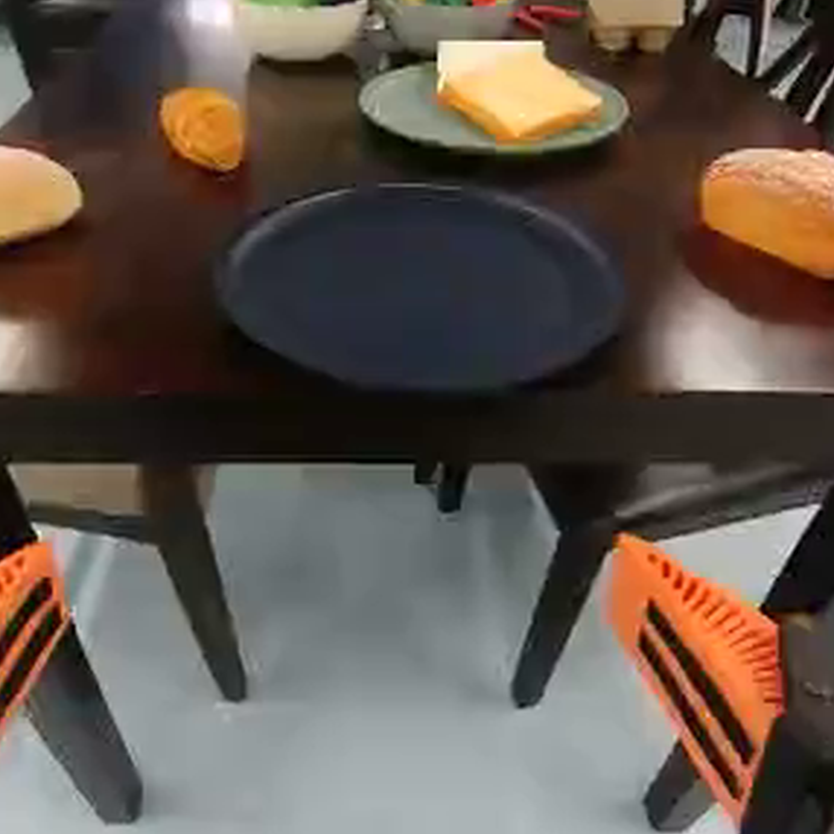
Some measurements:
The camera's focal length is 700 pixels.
Measured side to side, is the croissant at 205,129 larger than 30 millimeters? Reply YES or NO.
Answer:
YES.
How far would I have to move to get from the small tan carton at 637,7 to the grey-green plate at 398,109 in a straight line?
Answer:
375 millimeters.
Estimate how far the dark wooden table at 339,412 lies from the browner oval bread loaf at 806,214 in the physical scene.
Answer:
332 millimeters.
The croissant at 205,129 from the navy-blue plate at 421,293, distance?
Answer:
273 millimeters.
